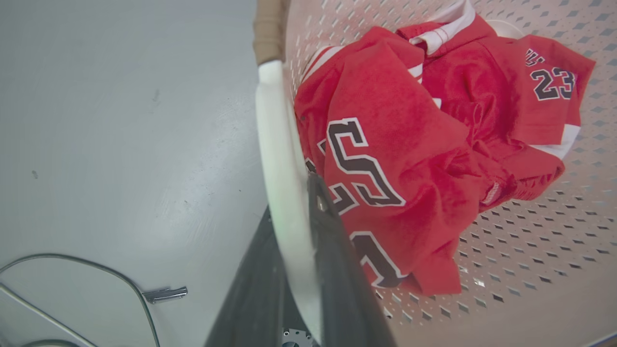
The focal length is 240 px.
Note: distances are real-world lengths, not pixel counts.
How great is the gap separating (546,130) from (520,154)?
0.031m

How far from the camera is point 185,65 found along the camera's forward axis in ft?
0.902

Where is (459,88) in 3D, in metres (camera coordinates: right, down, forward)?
(0.143, -0.073, 0.218)

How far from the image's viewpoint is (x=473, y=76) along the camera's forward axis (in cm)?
21.3

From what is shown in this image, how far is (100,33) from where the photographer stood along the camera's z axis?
1.005 ft

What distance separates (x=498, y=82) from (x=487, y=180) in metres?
0.096

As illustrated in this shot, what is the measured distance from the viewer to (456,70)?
0.217m

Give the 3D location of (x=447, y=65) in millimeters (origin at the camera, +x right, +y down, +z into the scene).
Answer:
(130, -94, 217)

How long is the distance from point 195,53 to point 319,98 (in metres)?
0.193

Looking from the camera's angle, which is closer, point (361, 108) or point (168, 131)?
point (361, 108)

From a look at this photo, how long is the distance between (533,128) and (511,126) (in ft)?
0.069

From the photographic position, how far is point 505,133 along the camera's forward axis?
22.0 cm

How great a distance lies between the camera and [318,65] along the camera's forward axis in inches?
7.42

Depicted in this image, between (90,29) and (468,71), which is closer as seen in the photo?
(468,71)

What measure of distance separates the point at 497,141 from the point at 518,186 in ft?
0.148

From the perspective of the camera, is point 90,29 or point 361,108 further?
point 90,29

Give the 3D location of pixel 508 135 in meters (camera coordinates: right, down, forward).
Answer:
(0.188, -0.029, 0.215)

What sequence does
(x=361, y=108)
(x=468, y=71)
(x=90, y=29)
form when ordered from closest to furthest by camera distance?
(x=361, y=108), (x=468, y=71), (x=90, y=29)

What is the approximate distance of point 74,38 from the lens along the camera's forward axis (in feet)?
1.018

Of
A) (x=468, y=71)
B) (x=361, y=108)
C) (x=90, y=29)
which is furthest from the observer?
(x=90, y=29)

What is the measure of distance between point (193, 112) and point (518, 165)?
33.8cm

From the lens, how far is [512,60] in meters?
0.215

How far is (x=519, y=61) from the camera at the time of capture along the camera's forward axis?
214 millimetres
